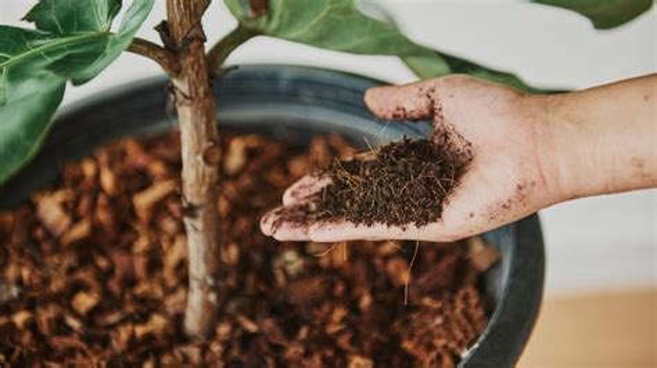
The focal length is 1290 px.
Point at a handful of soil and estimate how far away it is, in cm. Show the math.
Position in the image: (392, 184)
Edge pixels: (318, 202), (465, 168)
Size in the image = sqrt((465 - 318)**2 + (202 - 168)**2) = 151 px
Actual size ~ 8.0 cm
Depth = focal length * actual size / size in the image = 1290 * 8.0 / 151 = 68.3 cm
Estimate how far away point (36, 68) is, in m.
0.59
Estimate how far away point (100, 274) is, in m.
0.76
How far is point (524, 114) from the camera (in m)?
0.67
